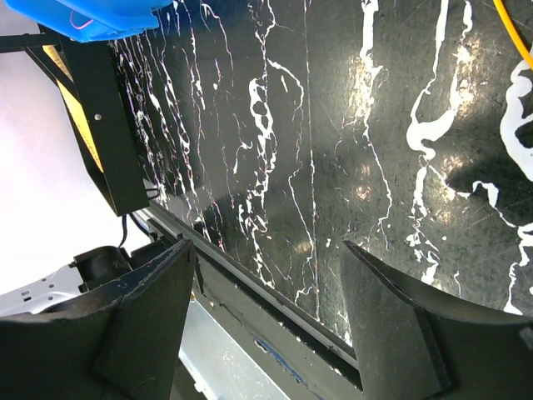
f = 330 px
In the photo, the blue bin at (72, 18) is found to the left of the gripper.
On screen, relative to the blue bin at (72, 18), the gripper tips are lower.
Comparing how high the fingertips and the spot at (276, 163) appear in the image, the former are lower.
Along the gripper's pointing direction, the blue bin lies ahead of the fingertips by 0.290m.
